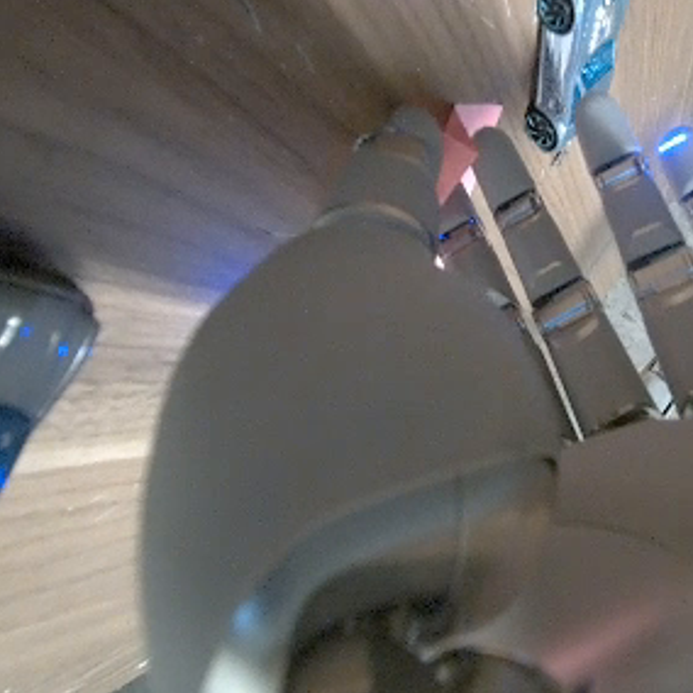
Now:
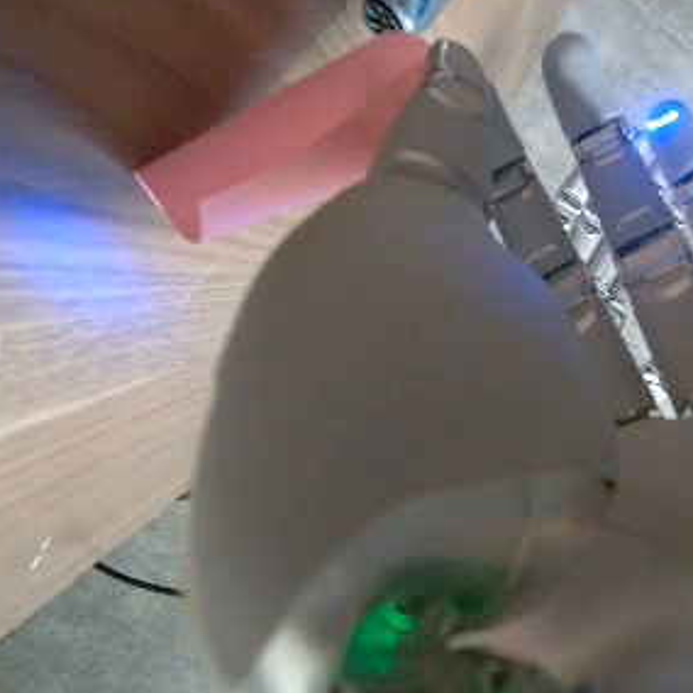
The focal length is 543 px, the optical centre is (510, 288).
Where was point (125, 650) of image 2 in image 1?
out of view
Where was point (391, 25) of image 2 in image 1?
[547, 132]
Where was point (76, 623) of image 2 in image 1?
out of view
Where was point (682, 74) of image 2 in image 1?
out of view
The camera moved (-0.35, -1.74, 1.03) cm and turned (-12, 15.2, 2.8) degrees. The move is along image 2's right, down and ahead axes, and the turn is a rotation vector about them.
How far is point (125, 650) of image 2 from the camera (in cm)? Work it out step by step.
Match in image 1: out of view, so can't triangulate
Depth ≈ 76.2 cm
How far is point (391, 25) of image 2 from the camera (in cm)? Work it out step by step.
Match in image 1: (547, 132)
Lens distortion: small, but non-square pixels can throw off triangulation
Depth ≈ 18.2 cm
